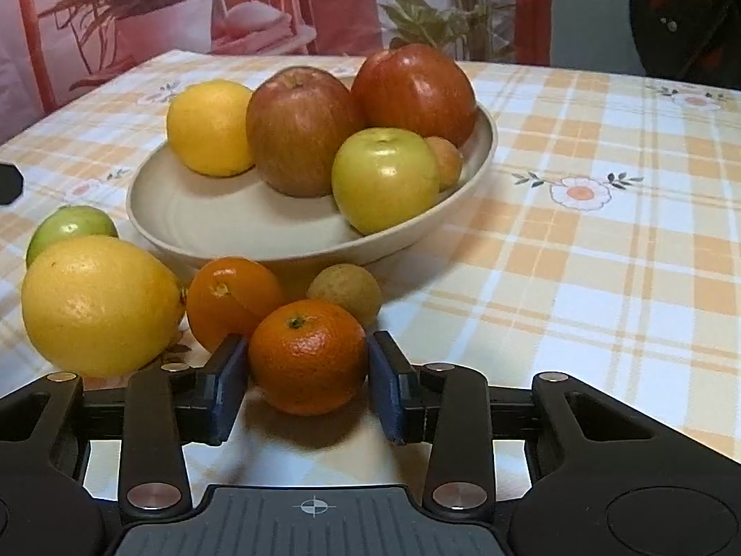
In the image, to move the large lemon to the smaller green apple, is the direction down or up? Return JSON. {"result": "up"}
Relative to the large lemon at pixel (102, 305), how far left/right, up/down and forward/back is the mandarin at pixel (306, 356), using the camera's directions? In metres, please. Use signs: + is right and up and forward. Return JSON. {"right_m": 0.071, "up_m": -0.005, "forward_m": -0.040}
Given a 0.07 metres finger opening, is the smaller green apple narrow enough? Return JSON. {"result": true}
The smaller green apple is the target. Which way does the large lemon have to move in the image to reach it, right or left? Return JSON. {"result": "right"}
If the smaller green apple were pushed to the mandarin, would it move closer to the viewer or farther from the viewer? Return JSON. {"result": "closer"}
